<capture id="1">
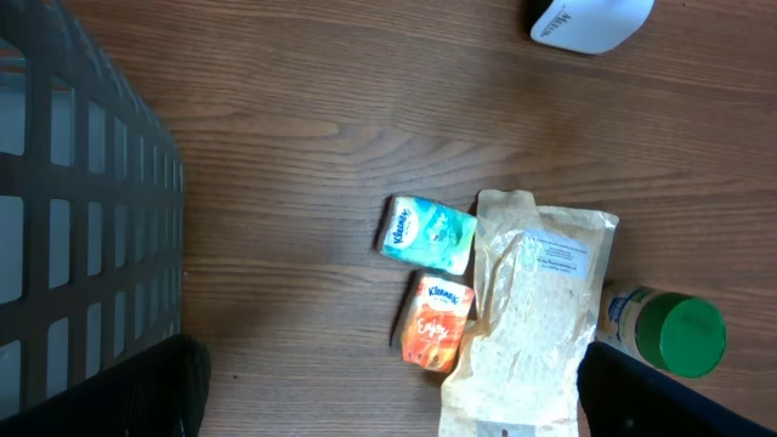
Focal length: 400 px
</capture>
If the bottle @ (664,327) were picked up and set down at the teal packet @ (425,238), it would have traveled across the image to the left.
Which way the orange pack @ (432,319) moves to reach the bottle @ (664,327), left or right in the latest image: right.
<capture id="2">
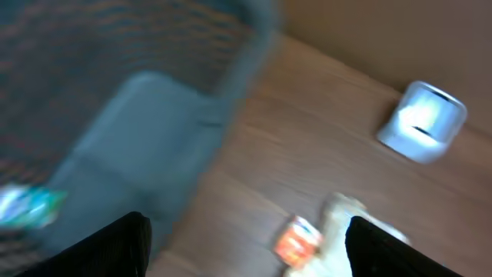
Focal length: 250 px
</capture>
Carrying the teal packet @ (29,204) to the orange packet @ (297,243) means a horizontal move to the right in the frame.
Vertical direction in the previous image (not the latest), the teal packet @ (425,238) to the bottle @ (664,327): down.
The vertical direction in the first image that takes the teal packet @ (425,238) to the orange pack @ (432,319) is down.
